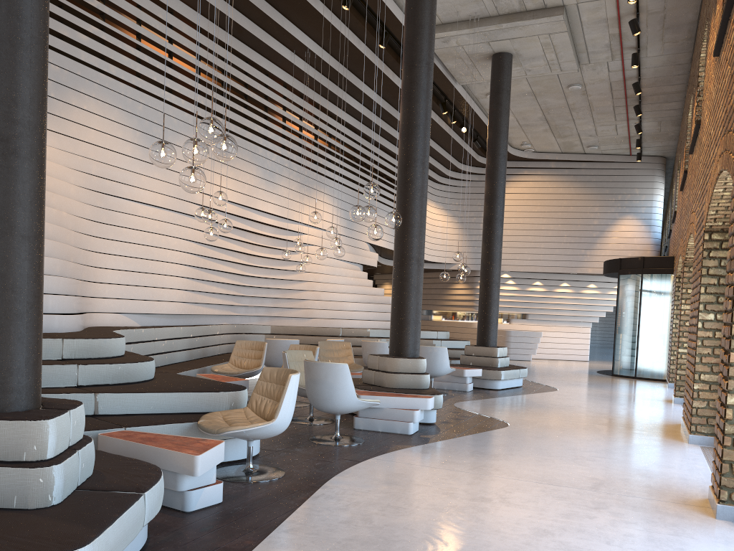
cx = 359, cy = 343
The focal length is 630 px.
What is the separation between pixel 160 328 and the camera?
842 cm

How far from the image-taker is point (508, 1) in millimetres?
9799

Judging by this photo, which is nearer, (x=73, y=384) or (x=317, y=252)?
(x=73, y=384)

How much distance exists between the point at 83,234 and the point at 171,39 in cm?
334

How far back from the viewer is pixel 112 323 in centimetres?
789

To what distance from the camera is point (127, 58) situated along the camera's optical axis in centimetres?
786

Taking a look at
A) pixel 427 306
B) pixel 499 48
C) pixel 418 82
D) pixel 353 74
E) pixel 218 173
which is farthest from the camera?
pixel 427 306

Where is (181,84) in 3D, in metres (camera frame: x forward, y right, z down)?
(8.93, -2.51, -3.67)

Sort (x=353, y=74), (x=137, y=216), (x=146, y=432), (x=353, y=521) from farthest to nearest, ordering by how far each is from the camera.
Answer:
(x=353, y=74)
(x=137, y=216)
(x=146, y=432)
(x=353, y=521)

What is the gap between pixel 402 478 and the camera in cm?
469

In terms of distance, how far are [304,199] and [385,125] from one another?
141 inches

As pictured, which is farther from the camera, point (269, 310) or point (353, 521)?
point (269, 310)

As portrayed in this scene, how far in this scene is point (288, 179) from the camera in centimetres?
1145

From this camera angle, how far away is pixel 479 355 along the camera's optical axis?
11528mm

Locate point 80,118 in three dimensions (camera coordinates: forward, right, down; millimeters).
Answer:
(7278, -3213, -2591)

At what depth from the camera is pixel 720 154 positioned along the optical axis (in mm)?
5386

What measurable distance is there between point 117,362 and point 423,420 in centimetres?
343

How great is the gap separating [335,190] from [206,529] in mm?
10576

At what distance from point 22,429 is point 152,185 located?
6426 mm

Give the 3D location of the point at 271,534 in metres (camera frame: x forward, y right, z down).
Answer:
(3.38, -0.47, 1.02)

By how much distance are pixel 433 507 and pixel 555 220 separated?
1652 centimetres

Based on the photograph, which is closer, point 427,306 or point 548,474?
point 548,474

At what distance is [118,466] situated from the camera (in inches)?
130
